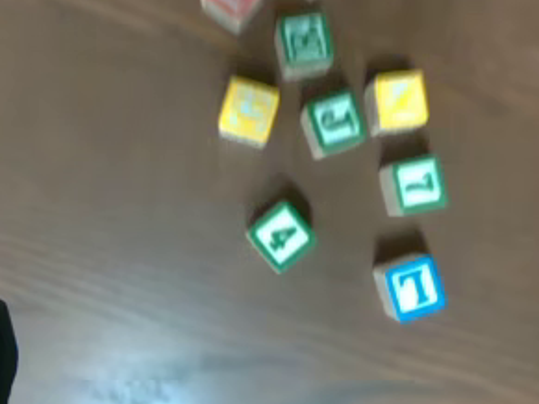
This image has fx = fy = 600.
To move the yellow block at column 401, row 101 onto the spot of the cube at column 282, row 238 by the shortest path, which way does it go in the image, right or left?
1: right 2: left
2
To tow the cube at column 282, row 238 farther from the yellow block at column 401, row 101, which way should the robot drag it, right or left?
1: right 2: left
2
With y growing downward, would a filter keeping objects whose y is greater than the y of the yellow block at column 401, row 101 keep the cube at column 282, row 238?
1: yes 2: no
1
